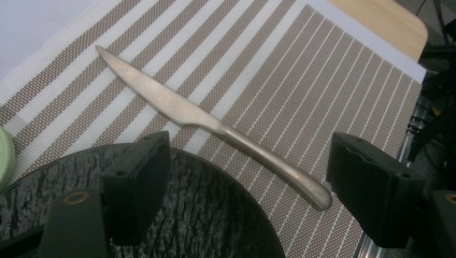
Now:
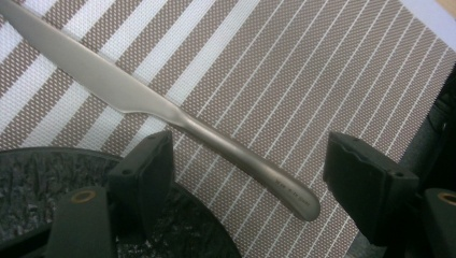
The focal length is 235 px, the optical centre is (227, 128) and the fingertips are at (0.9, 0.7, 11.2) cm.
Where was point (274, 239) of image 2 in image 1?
[298, 226]
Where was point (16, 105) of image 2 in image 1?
[108, 120]
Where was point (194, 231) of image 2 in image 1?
[238, 210]
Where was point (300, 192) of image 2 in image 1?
[315, 186]
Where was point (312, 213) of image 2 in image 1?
[326, 203]
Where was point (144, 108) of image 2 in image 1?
[195, 121]
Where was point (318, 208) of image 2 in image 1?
[331, 199]
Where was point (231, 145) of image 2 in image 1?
[259, 149]
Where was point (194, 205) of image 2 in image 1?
[237, 187]
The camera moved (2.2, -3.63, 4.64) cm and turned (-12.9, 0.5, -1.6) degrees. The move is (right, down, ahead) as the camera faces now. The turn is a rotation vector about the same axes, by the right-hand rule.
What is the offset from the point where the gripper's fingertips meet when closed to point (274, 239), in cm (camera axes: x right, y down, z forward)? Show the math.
Match in image 1: (298, 226)
Lens distortion: small
Corrected for the turn = (298, 226) rotated by (12.9, -0.5, 1.6) degrees = (289, 170)
Shift in y = 170 − 239 = -69 px
Pixels from centre = 170 − 128 = 42 px
Depth = (focal length × move down − pixels from centre × move ahead) ÷ shift = (235 × (-3.63) − 42 × 4.64) ÷ (-69) = (-853.05 − 194.88) ÷ (-69) = -1047.93 ÷ (-69) = 15.2 cm
Right of the camera = (x − centre x) × depth ÷ focal length = (274 − 227) × 15.2 ÷ 235 = 3.0 cm
Down from the camera = (y − centre y) × depth ÷ focal length = (239 − 128) × 15.2 ÷ 235 = 7.2 cm
From the fingertips = (right, down, depth) − fingertips = (3.0, 7.2, 15.2) − (0.9, 0.7, 11.2) = (2.1, 6.5, 4.0) cm
Between the fingers? no
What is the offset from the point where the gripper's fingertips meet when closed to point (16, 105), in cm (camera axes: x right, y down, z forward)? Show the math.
Match in image 1: (108, 120)
Lens distortion: small
Corrected for the turn = (108, 120) rotated by (12.9, -0.5, 1.6) degrees = (102, 62)
Shift in x = 102 − 16 = 86 px
Pixels from centre = 102 − 227 = -125 px
Depth = (focal length × move right − pixels from centre × move ahead) ÷ shift = (235 × 2.2 − (-125) × 4.64) ÷ 86 = (517 − (-580)) ÷ 86 = 1097 ÷ 86 = 12.8 cm
Right of the camera = (x − centre x) × depth ÷ focal length = (16 − 227) × 12.8 ÷ 235 = -11.5 cm
Down from the camera = (y − centre y) × depth ÷ focal length = (105 − 128) × 12.8 ÷ 235 = -1.3 cm
From the fingertips = (right, down, depth) − fingertips = (-11.5, -1.3, 12.8) − (0.9, 0.7, 11.2) = (-12.4, -2.0, 1.6) cm
Between the fingers? no
